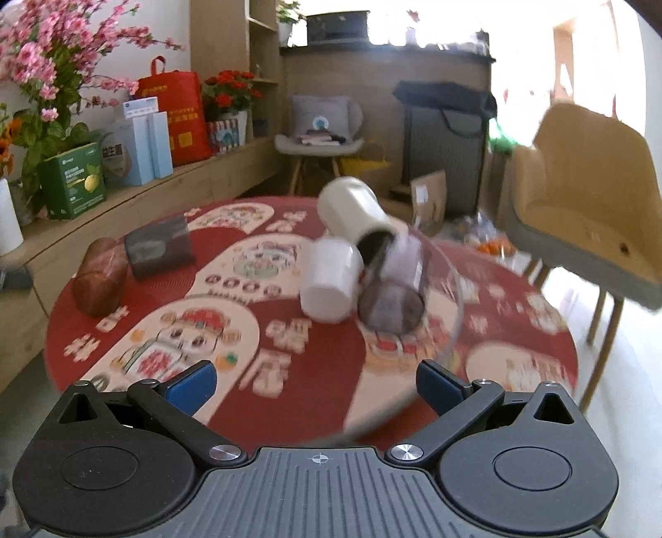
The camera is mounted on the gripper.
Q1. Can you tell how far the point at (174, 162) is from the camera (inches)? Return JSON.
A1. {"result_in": 41.2}

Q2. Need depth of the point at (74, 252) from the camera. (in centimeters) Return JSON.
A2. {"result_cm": 62.7}

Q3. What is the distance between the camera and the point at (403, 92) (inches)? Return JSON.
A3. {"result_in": 54.1}

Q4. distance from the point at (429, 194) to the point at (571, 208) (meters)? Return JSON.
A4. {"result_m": 0.722}

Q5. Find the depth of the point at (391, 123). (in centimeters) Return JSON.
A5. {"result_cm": 167.0}

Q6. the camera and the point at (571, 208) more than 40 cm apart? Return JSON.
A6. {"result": true}

